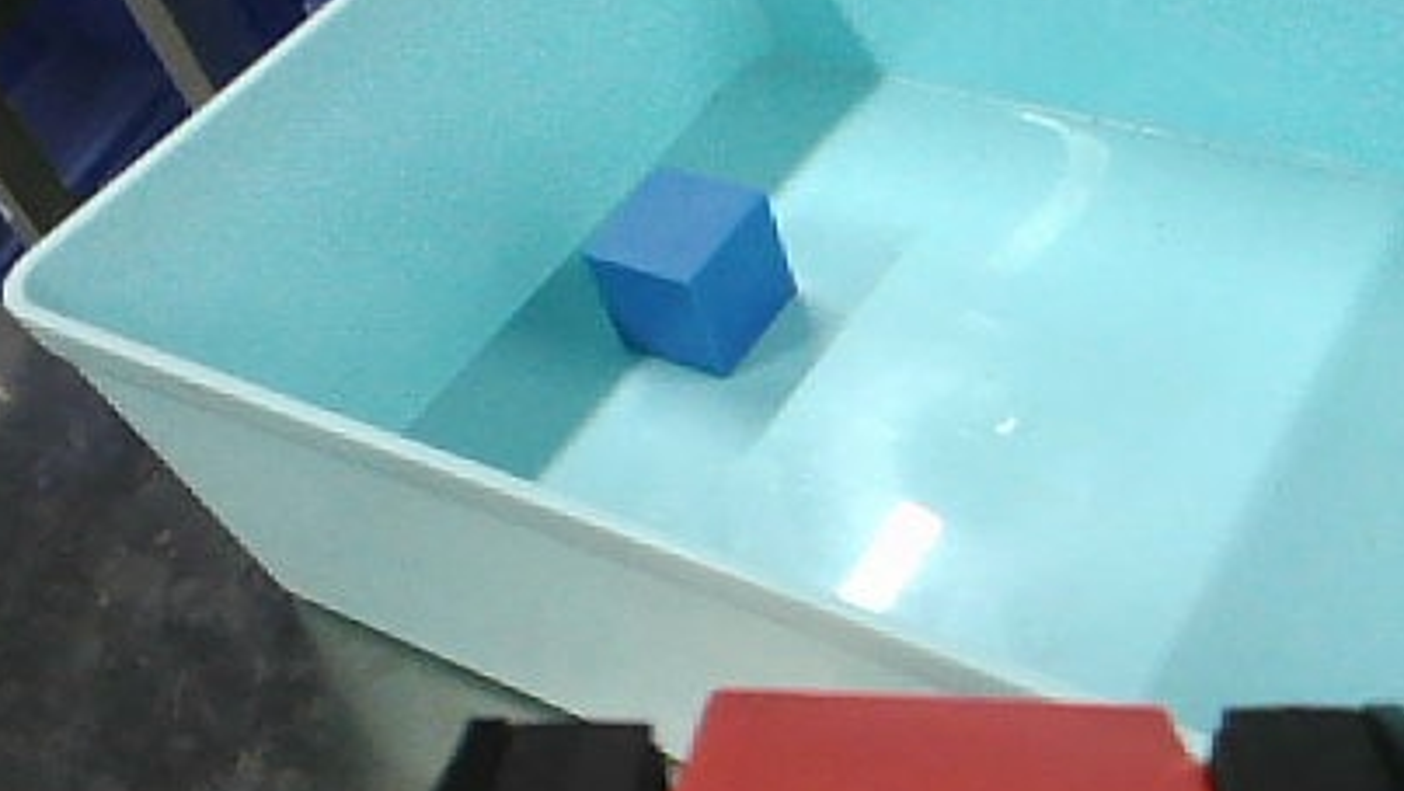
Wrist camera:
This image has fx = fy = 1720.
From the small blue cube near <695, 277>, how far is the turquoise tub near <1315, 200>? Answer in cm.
Around 15.8 centimeters.
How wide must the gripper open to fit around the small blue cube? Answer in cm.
Around 5.1 centimeters.
